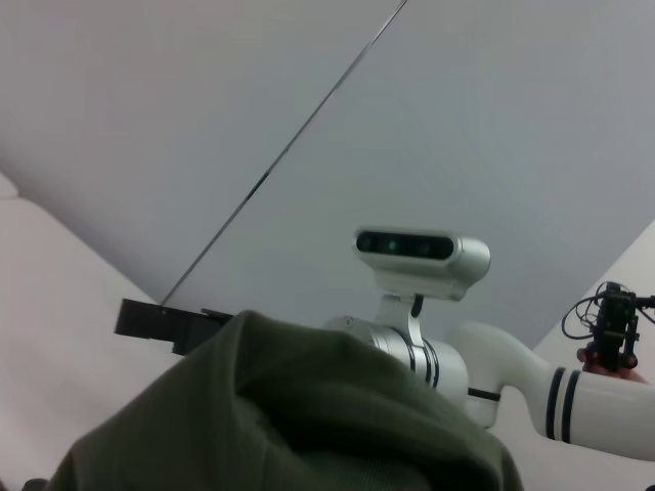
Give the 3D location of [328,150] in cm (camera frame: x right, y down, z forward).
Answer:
(0.9, -12.2, 76.8)

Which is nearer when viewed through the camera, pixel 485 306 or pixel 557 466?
pixel 485 306

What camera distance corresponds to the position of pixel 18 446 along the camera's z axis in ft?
1.376

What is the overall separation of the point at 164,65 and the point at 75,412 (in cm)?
45.2

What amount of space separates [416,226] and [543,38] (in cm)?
26.1

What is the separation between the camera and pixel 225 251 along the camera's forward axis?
2.607 ft

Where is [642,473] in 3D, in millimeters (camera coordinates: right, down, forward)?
(933, 650, 1822)

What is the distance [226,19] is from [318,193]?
0.236 meters

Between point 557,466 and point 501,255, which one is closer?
point 501,255

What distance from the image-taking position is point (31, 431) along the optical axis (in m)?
0.440

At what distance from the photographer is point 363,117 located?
75.9 cm

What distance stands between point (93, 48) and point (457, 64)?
0.444 metres

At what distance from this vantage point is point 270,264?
2.602 feet

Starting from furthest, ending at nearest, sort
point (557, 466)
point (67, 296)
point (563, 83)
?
point (557, 466), point (563, 83), point (67, 296)

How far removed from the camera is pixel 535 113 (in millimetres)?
739

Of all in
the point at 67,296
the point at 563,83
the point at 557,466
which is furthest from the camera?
the point at 557,466

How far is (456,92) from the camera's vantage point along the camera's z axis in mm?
746

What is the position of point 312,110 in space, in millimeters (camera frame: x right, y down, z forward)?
(-10, -170, 764)

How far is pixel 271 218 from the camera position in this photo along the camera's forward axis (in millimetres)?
785

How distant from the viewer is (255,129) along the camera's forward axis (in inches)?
30.40

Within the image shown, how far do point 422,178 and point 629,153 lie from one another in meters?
0.240

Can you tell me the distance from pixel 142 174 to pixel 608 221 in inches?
22.50
